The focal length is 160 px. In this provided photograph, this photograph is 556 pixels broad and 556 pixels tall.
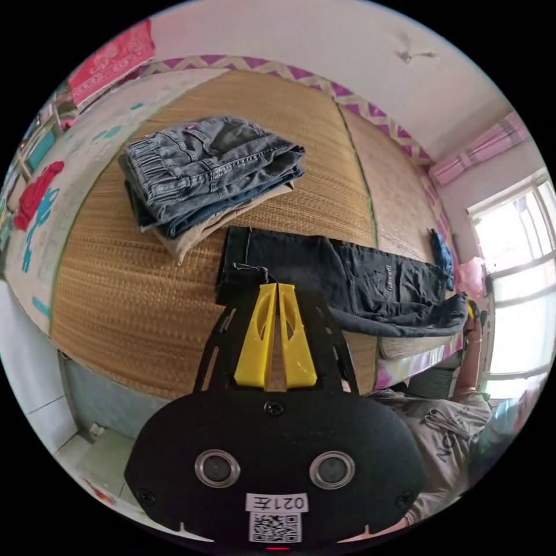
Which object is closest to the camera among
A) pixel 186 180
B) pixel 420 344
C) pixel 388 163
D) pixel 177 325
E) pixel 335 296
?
pixel 186 180

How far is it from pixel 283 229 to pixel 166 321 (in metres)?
0.476

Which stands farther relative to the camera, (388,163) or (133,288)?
(388,163)

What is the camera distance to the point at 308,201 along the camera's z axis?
2.022ft

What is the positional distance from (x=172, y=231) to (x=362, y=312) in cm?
70.7

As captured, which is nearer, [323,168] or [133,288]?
[133,288]

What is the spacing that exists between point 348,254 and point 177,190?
1.998 feet

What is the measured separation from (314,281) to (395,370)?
0.703 metres

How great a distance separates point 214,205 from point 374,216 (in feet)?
2.633

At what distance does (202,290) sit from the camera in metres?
0.439

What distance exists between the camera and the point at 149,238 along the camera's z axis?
40.2cm

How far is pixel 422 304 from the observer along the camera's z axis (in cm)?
79.0

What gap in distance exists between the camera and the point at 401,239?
85.8cm

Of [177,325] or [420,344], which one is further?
[420,344]

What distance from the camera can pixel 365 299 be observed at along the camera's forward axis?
623 millimetres

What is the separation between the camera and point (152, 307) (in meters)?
0.382

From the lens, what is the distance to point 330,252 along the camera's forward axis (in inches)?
23.16

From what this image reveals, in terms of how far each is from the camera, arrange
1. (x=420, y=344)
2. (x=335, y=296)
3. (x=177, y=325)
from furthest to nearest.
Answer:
(x=420, y=344) → (x=335, y=296) → (x=177, y=325)

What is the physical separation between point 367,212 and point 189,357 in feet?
3.260

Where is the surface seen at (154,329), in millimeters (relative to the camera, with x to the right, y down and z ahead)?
(-357, 130, 373)

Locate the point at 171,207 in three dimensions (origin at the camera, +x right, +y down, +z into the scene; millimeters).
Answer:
(-257, -182, 312)

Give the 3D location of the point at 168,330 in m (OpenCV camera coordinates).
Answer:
(-0.315, 0.130, 0.388)

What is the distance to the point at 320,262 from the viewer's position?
0.570 meters
